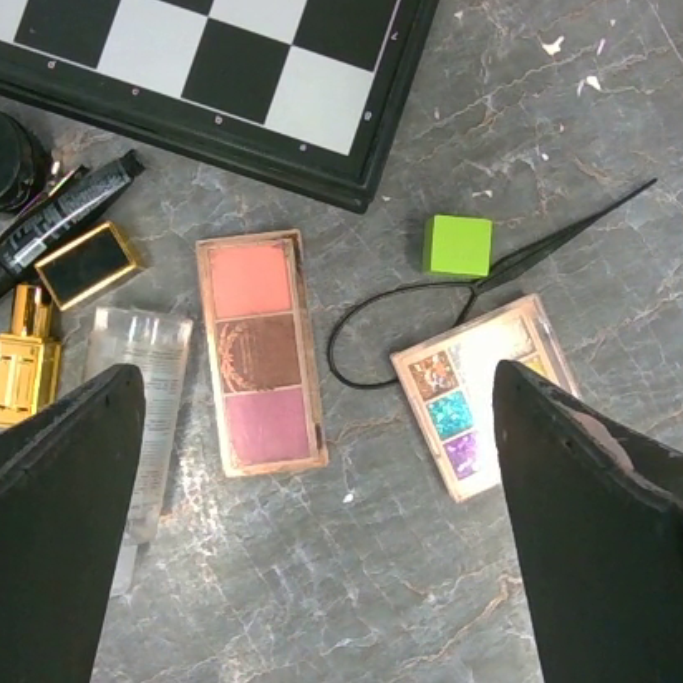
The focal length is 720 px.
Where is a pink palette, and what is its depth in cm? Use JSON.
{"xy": [247, 264], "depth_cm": 31.9}
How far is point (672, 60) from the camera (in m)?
0.34
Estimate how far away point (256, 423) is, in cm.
31.5
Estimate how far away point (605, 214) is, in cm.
33.1
